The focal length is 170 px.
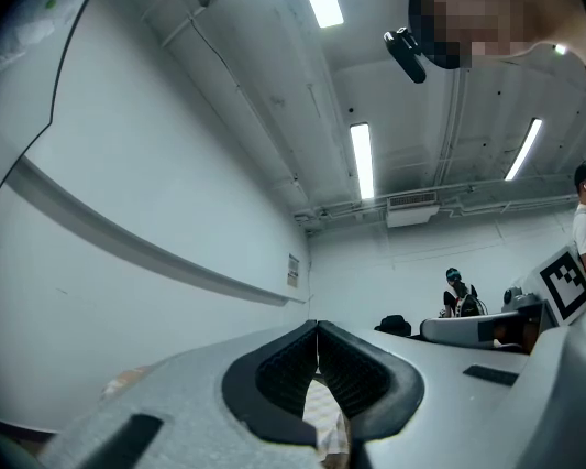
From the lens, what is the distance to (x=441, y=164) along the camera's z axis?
6.478 feet

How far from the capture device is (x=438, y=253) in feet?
8.031

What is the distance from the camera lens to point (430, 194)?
2.199 metres

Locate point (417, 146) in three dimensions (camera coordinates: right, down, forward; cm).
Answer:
(185.9, -138.0, 195.9)

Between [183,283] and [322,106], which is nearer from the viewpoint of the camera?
[183,283]

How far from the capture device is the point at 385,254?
9.558ft

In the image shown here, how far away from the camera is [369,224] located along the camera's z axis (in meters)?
3.322

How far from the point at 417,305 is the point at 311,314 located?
77.50 inches

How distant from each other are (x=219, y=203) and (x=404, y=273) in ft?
10.307

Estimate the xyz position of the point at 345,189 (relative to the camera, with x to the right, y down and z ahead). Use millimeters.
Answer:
(941, -816, 2845)

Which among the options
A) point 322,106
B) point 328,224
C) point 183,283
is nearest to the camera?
point 183,283

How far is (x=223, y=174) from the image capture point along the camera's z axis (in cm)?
173.0

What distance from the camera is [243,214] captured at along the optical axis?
1.950 meters

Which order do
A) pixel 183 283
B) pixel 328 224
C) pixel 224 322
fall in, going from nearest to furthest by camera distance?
pixel 183 283 < pixel 224 322 < pixel 328 224

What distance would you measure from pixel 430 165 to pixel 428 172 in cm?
15.3

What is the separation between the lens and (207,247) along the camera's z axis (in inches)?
56.23

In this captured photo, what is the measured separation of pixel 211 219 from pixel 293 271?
1686 millimetres

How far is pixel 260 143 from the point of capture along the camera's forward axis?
2.020m

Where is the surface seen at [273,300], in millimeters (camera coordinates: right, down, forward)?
(-309, 974, 2384)

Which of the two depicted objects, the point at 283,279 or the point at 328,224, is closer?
the point at 283,279

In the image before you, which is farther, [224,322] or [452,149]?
[452,149]

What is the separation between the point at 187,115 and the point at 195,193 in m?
0.805

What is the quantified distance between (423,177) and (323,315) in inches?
125.97
